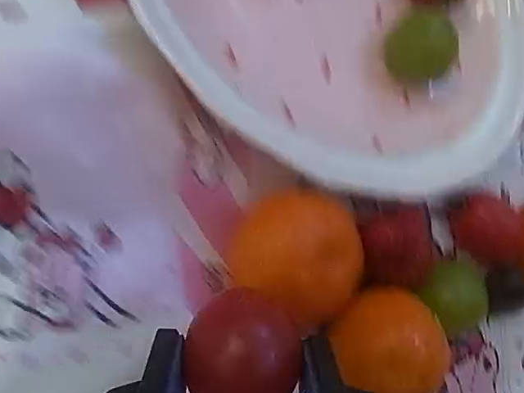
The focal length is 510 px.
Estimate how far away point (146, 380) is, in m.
0.096
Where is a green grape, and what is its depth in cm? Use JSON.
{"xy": [457, 298], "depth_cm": 17.4}
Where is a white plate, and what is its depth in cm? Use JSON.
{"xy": [319, 155], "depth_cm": 16.6}
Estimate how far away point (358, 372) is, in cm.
14.8
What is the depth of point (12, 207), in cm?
13.8
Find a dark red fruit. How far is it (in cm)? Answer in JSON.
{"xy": [241, 355], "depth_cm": 10.8}
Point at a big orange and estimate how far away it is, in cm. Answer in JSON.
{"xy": [295, 255], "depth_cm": 14.9}
